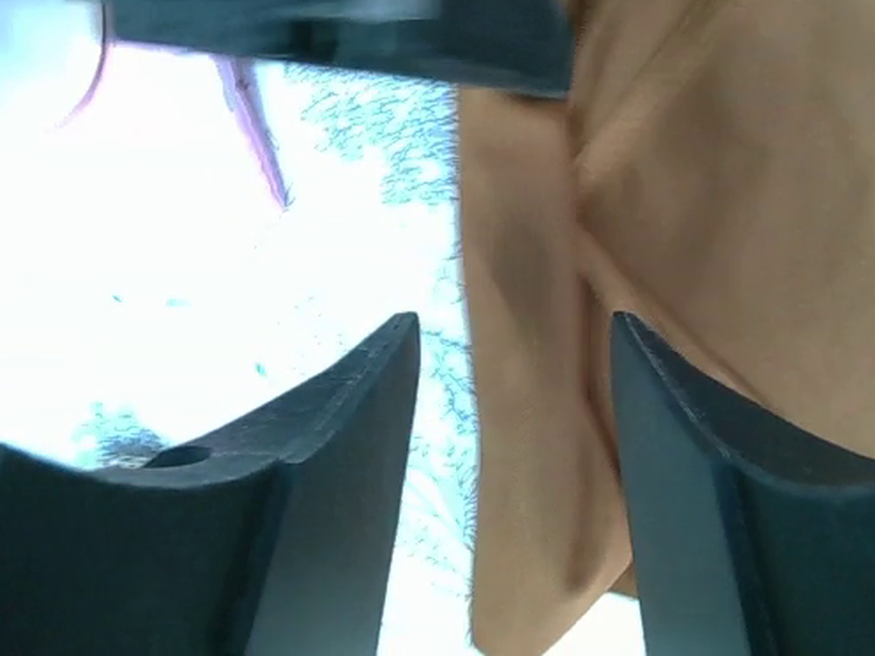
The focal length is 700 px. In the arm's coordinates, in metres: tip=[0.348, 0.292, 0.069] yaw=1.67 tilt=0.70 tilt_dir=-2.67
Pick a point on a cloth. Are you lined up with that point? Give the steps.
Cloth: pixel (808, 161)
Where the gripper would land if it went straight down: (567, 270)
Error right in the picture ≈ 0.061 m
Error up in the picture ≈ 0.033 m
Picture right, in the arm's axes = (cos(yaw), sin(yaw)) = (cos(1.67), sin(1.67)) = (-0.099, 0.995)
Picture up, in the arm's axes = (-sin(yaw), cos(yaw)) = (-0.995, -0.099)
Move = error right * picture right + error up * picture up = 0.061 * (-0.099, 0.995) + 0.033 * (-0.995, -0.099) = (-0.039, 0.057) m
New position = tip + move = (0.348, 0.292) + (-0.039, 0.057) = (0.309, 0.349) m
Distance to move = sqrt((-0.039)^2 + 0.057^2) = 0.069 m
Lined up (within 0.02 m)? 0.069 >= 0.02, so no
